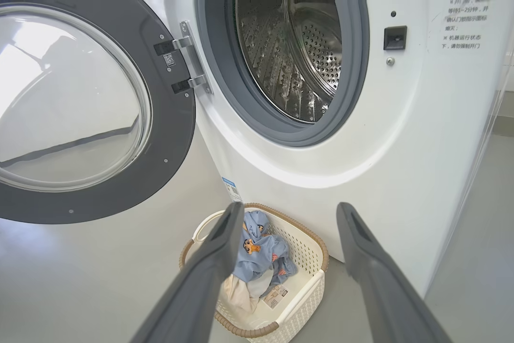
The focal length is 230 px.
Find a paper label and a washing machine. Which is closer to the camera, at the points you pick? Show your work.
Paper label: at (279, 292), depth ≈ 49.6 cm
Washing machine: at (298, 141), depth ≈ 40.5 cm
Comparison: 40.5 < 49.6
Closer: washing machine
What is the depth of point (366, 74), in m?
0.268
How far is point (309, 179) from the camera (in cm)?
43.3
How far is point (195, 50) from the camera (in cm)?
44.4
